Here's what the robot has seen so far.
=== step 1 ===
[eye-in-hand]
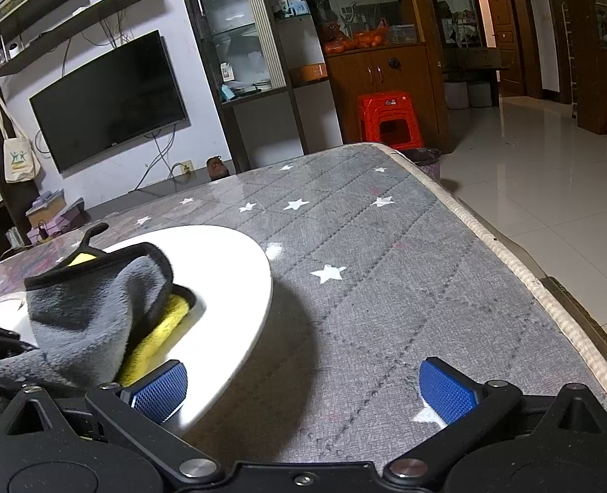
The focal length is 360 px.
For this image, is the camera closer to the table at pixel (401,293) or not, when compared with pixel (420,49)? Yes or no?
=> yes
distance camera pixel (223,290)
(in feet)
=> 0.7 ft
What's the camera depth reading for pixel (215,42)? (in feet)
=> 5.5 ft
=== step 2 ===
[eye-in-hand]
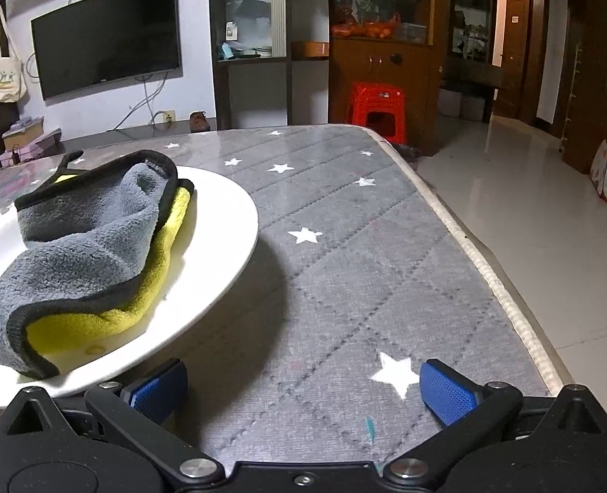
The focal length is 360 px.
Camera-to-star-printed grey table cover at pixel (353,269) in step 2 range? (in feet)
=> 0.7 ft
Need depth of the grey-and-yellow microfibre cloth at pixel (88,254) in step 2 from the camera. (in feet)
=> 0.5 ft
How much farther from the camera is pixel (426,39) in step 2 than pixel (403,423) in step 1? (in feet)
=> 6.2 ft
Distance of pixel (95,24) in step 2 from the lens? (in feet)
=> 5.6 ft
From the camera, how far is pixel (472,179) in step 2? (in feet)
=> 6.9 ft
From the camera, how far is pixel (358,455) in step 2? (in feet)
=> 0.4 ft
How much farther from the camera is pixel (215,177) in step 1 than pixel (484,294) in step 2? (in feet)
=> 5.7 ft
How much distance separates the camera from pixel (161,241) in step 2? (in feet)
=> 0.7 ft
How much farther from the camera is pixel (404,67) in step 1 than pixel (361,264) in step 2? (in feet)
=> 6.0 ft
